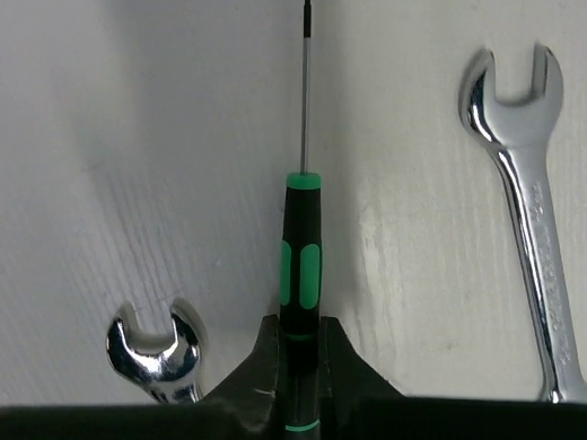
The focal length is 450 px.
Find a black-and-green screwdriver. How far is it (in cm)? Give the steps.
Position in the image: (300, 260)
Edge pixels: (283, 219), (320, 219)
Size in pixels = 320 - 283 = 37 px
True size: about 1.0 cm
Distance from the camera = focal length * true size / size in pixels = 450 * 1.0 / 37 = 12.2 cm
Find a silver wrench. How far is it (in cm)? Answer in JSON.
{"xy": [514, 131], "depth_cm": 13.5}
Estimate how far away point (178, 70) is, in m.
0.123
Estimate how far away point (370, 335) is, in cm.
15.7
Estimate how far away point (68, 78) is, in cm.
12.2
